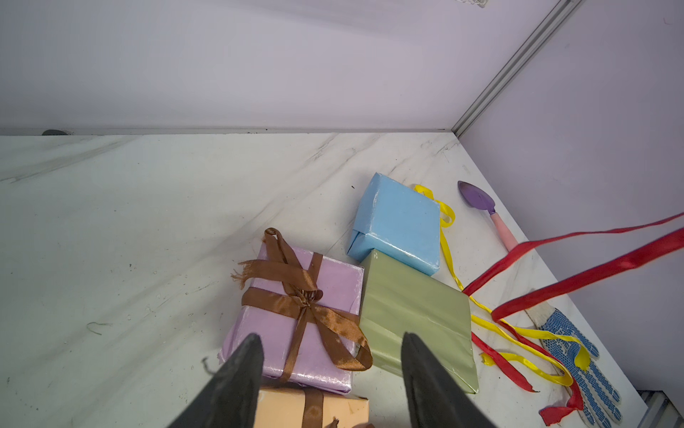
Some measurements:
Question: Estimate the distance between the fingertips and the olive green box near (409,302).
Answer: 0.278 metres.

